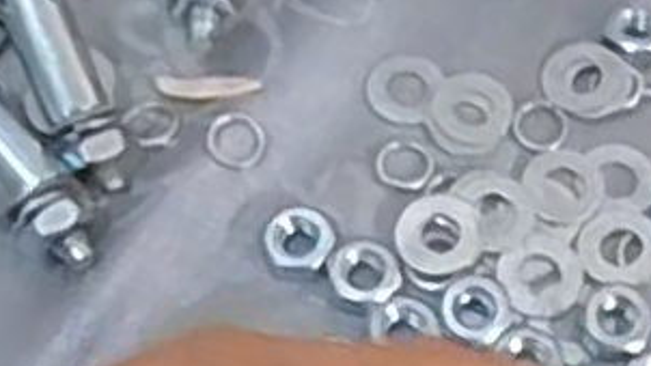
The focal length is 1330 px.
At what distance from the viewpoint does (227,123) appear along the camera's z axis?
0.26 m

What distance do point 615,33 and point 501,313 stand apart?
0.226ft

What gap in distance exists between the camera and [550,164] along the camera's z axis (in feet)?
0.86

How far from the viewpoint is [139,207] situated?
10.21 inches

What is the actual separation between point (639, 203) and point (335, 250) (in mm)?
61

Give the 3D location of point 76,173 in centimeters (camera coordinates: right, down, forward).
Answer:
(-4.6, -0.2, 25.6)

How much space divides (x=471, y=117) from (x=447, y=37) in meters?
0.02

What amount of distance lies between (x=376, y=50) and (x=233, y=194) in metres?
0.04

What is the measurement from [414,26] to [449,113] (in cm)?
2.2

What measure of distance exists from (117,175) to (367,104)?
0.05 metres

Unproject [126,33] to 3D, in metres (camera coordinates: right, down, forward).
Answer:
(-0.041, -0.031, 0.282)

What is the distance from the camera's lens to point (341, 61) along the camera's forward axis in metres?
0.27

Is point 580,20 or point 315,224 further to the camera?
point 580,20

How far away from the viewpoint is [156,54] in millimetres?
280

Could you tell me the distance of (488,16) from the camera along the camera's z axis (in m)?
0.28

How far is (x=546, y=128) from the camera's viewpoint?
267 millimetres

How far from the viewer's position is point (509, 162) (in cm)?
26.3

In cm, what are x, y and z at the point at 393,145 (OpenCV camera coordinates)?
(1.4, -0.8, 26.5)

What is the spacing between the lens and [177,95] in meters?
0.27
